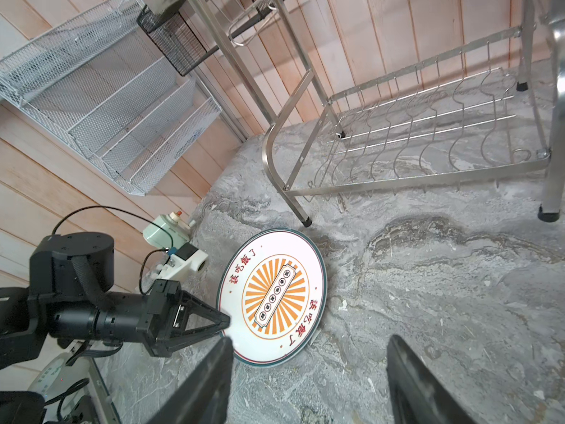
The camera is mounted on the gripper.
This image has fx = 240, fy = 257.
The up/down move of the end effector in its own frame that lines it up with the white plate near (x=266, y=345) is 0.203 metres down.
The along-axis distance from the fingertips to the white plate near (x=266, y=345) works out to 0.149 metres.
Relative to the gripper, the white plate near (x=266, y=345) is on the left.
